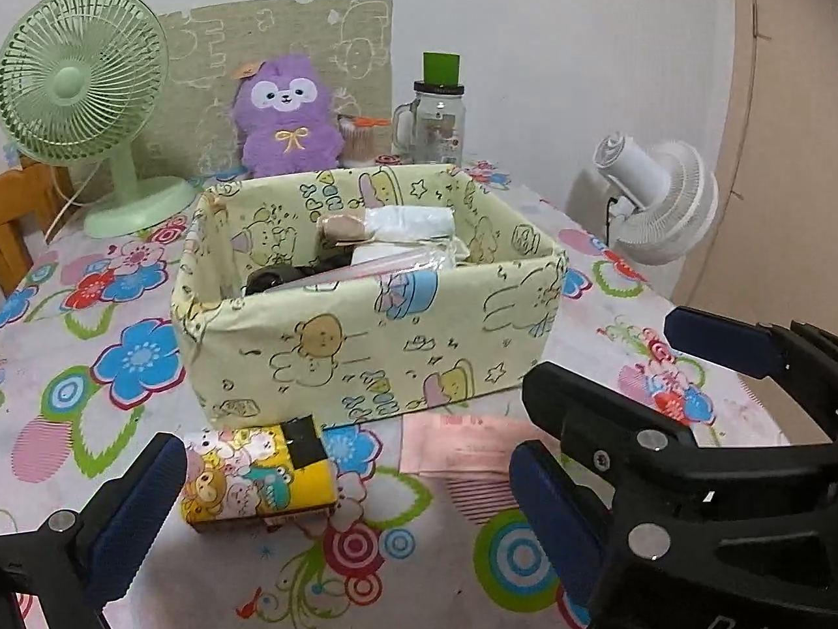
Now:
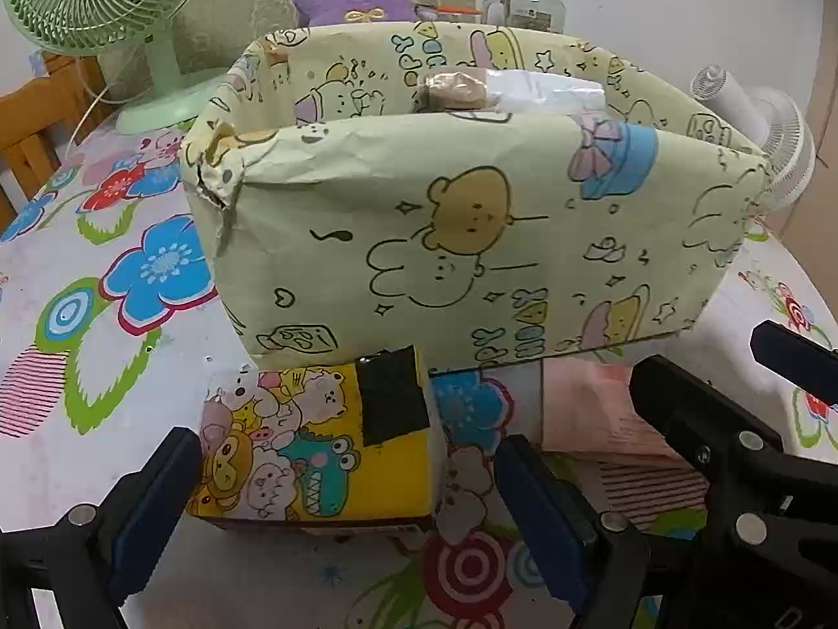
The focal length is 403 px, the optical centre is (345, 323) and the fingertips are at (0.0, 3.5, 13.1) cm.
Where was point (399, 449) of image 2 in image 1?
[314, 470]
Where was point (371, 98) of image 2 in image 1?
[286, 232]
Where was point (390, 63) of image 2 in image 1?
[300, 206]
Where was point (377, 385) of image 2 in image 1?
[295, 438]
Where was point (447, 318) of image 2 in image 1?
[323, 392]
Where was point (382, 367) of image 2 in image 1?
[296, 427]
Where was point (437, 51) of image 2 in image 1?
[334, 193]
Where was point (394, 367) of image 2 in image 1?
[303, 427]
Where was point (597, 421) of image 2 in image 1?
[440, 453]
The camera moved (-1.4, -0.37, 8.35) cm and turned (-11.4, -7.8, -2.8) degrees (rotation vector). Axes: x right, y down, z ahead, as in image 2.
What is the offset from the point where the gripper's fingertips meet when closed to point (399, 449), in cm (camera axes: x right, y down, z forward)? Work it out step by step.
In image 1: (314, 470)
Lens distortion: too large to triangulate
Estimated depth ~ 10.1 cm
Right of the camera = (x - centre x) * depth / focal length = (399 - 345) * 10.1 / 403 = 1.4 cm
Down from the camera = (y - centre y) * depth / focal length = (449 - 323) * 10.1 / 403 = 3.2 cm
From the fingertips = (right, down, depth) - fingertips = (1.4, 3.2, 10.1) - (0.0, 3.5, 13.1) = (1.4, -0.3, -3.0) cm
Would the fingertips close on that exact spot? maybe
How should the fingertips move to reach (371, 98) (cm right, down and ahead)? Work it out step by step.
In image 1: (286, 232)
Lens distortion: too large to triangulate
Estimated depth ~ 19.1 cm
Right of the camera ~ 1.4 cm
Down from the camera ~ -12.0 cm
From the fingertips = (right, down, depth) - fingertips = (1.4, -12.0, 19.1) - (0.0, 3.5, 13.1) = (1.4, -15.5, 6.0) cm
Would the fingertips close on that exact spot? no
